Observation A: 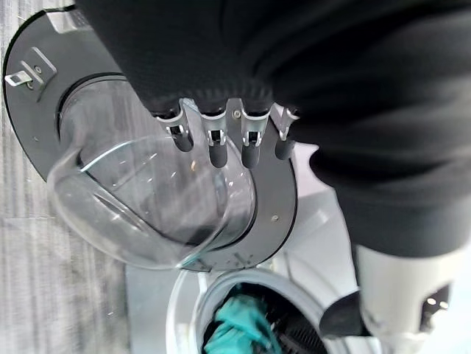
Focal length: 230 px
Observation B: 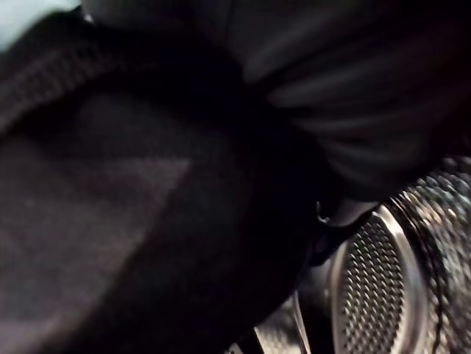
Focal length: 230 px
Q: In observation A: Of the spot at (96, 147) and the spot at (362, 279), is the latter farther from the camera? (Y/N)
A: N
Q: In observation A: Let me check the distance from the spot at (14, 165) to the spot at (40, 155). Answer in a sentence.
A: The straight-line distance between the spot at (14, 165) and the spot at (40, 155) is 25.1 cm.
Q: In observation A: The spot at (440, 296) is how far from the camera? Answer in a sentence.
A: The distance between the camera and the spot at (440, 296) comes out to 7.6 cm.
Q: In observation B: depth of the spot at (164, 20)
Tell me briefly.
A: The depth at the spot at (164, 20) is 6.3 cm.
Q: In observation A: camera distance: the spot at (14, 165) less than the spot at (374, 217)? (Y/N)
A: N
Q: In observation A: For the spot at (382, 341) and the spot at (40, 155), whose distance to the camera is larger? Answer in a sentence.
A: Ranking the spot at (382, 341) and the spot at (40, 155) by depth, the farther comes out as the spot at (40, 155).
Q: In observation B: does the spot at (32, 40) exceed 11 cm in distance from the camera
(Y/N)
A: N
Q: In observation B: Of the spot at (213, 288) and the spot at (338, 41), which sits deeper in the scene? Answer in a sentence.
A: Between the spot at (213, 288) and the spot at (338, 41), the object deeper in the scene is the spot at (213, 288).
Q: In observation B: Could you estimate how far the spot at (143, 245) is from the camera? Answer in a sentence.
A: The estimated depth of the spot at (143, 245) from the camera is 7.1 cm.
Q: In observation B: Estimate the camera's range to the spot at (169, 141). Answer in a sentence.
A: The estimated depth of the spot at (169, 141) from the camera is 7.6 cm.
